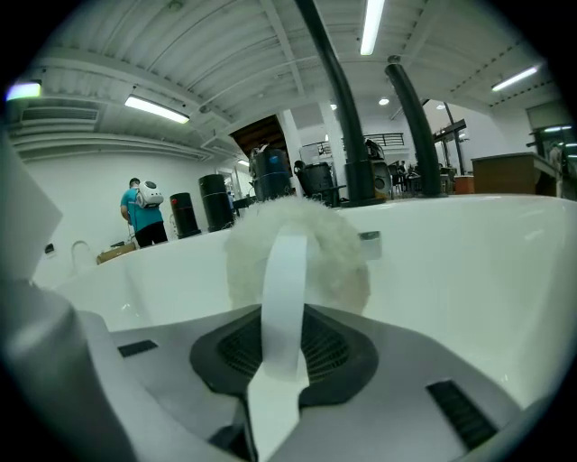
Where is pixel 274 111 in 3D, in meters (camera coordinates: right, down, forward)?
(-0.296, -2.546, 2.198)

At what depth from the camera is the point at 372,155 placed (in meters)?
1.513

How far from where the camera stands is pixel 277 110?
2.190 m

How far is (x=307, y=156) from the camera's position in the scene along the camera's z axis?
3685 mm

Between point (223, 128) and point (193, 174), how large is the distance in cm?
149.2

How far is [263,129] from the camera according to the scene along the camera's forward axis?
9.283ft

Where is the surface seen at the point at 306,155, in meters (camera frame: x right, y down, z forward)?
(0.531, -2.393, 3.680)

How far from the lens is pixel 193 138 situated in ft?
8.058

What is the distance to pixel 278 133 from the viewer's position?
2965 millimetres

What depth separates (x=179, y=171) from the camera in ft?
8.767

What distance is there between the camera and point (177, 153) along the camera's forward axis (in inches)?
94.48

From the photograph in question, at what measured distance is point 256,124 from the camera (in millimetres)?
2684

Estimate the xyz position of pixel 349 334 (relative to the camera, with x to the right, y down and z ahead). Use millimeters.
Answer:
(33, 54, 62)

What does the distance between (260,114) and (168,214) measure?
2.863 metres
